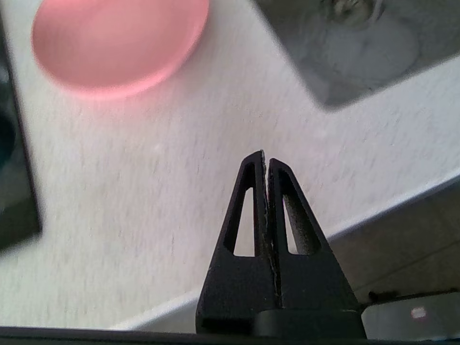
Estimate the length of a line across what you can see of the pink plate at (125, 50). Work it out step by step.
Actual size: about 17.1 cm
Opposite edges: (32, 50), (193, 50)
Size in pixels = 193 - 32 = 161 px
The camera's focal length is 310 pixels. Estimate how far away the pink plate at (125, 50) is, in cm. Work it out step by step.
Depth = focal length * actual size / size in pixels = 310 * 17.1 / 161 = 32.9 cm
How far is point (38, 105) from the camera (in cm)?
33.4
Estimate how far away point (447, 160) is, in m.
0.270
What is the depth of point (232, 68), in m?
0.325
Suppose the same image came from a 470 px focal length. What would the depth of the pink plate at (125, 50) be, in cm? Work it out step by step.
Depth = focal length * actual size / size in pixels = 470 * 17.1 / 161 = 49.9 cm
